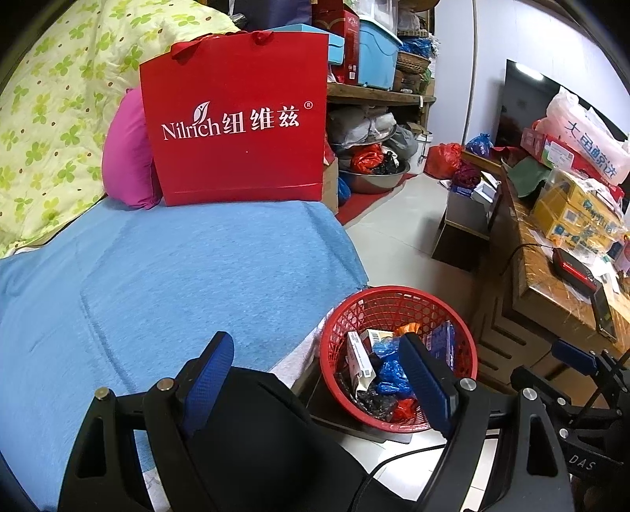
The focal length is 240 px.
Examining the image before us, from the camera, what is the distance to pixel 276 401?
19.3 cm

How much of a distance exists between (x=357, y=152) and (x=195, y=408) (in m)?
1.331

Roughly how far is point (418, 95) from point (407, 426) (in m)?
1.891

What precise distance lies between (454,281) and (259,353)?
88.0 centimetres

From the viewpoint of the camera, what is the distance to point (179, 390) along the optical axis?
64mm

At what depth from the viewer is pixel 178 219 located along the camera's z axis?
1.363ft

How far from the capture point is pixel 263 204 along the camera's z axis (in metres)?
0.445

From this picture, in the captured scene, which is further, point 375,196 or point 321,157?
point 375,196

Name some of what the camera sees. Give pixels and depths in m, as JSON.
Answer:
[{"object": "blue bed", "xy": [177, 275], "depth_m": 0.309}]

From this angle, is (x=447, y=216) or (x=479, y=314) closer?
(x=479, y=314)

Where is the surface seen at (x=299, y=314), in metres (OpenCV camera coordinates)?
(-0.019, 0.059, 0.320)

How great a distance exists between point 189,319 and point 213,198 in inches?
10.84

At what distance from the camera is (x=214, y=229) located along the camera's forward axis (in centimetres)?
38.9

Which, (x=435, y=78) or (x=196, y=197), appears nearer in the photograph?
(x=196, y=197)

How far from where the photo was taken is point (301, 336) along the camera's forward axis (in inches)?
12.67

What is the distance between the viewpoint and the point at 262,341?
0.282 m

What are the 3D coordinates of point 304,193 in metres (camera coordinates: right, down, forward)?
(-0.019, -0.148, 0.450)

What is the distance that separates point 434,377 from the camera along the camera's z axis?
7.3 centimetres
